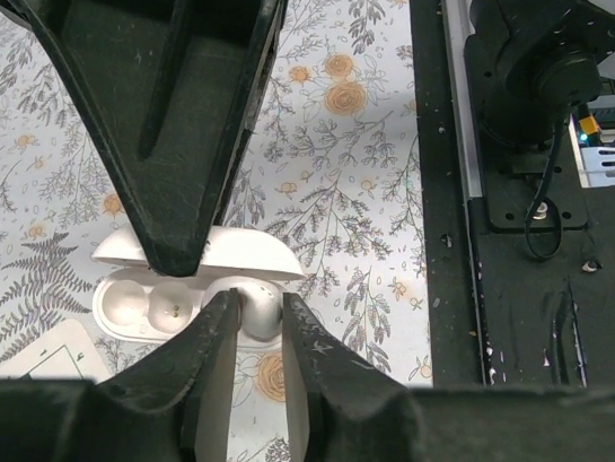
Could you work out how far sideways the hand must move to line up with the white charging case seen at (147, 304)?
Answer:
left 3.6cm
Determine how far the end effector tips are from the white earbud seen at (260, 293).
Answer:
0.4cm
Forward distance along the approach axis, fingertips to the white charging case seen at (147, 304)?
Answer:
0.5cm
